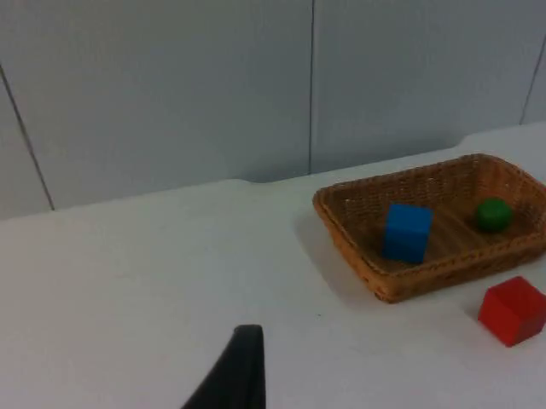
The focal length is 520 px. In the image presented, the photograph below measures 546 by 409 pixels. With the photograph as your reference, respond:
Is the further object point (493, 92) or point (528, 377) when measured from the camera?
point (493, 92)

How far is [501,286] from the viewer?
0.562 meters

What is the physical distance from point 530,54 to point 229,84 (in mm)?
501

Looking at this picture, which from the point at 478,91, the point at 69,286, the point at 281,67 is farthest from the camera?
the point at 478,91

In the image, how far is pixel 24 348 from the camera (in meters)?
0.562

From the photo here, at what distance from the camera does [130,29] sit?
636 mm

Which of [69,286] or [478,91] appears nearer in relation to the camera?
[69,286]

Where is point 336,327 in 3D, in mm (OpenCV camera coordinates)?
(67, 126, 580)

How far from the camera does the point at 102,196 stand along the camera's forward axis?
767 millimetres

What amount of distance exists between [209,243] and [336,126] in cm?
28.4

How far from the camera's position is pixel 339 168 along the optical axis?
2.870 ft

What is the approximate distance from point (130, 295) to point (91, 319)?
1.97 inches

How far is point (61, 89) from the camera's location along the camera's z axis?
65.4 cm

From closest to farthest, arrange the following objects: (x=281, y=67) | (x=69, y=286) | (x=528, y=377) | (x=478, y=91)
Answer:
(x=528, y=377) < (x=69, y=286) < (x=281, y=67) < (x=478, y=91)

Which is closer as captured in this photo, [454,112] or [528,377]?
[528,377]

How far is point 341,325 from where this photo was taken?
58.4cm

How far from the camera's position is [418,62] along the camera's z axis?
79.6 cm

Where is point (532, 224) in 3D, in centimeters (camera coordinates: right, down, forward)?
(33.2, 1.4, 68.3)

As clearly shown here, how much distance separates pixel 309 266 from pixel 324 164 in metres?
0.252

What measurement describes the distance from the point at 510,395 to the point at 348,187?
0.306 metres

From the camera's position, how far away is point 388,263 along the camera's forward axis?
641 mm

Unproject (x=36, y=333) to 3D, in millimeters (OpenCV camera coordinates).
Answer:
(-263, 131, 578)

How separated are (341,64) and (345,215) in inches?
8.88
